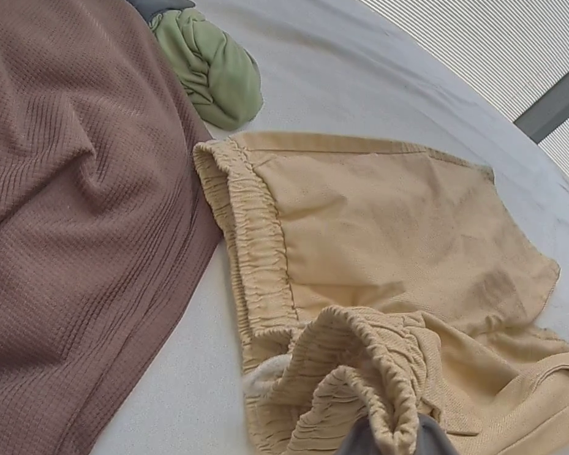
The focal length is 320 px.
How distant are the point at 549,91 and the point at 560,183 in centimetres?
50.8

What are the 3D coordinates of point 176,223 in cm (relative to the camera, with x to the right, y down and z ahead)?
(-6.5, -0.3, 19.5)

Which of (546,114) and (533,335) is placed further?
(546,114)

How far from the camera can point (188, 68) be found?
259 millimetres

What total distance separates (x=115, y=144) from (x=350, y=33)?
557 mm

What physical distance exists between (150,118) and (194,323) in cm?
12.6

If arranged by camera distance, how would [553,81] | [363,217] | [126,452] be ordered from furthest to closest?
[553,81] > [363,217] > [126,452]

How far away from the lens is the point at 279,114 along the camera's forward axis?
1.048 ft

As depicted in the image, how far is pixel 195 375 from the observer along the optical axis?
0.526 feet

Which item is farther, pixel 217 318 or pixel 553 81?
pixel 553 81

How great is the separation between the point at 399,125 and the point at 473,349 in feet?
1.097

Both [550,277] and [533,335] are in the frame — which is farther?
[550,277]

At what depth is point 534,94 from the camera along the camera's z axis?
1.083 m

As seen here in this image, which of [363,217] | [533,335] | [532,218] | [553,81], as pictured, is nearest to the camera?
[363,217]

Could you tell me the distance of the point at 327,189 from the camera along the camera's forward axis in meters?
0.219

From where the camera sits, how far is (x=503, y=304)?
25.7cm

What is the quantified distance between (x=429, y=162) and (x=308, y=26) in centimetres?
32.1

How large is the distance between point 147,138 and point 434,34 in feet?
4.181

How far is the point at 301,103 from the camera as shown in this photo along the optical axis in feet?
1.139

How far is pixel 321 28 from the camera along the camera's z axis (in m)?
0.509

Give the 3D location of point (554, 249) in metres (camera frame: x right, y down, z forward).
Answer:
(0.513, 0.036, 0.462)

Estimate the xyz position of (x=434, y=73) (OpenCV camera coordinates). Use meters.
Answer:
(0.387, -0.441, 0.766)

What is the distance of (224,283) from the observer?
0.200m
